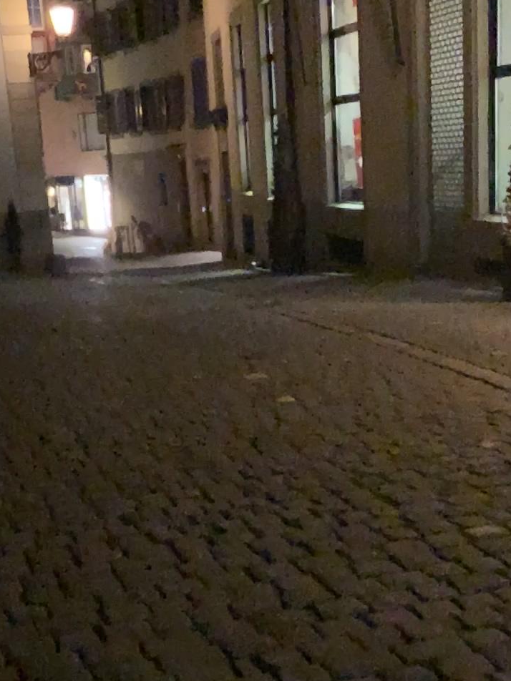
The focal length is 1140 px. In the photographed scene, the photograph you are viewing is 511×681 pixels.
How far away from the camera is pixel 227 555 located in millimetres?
3790

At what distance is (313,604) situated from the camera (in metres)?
3.34

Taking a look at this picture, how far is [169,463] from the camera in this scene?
4917 millimetres

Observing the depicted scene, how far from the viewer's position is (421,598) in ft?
11.0

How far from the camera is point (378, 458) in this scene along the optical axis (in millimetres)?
4884

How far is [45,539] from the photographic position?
4.04 metres
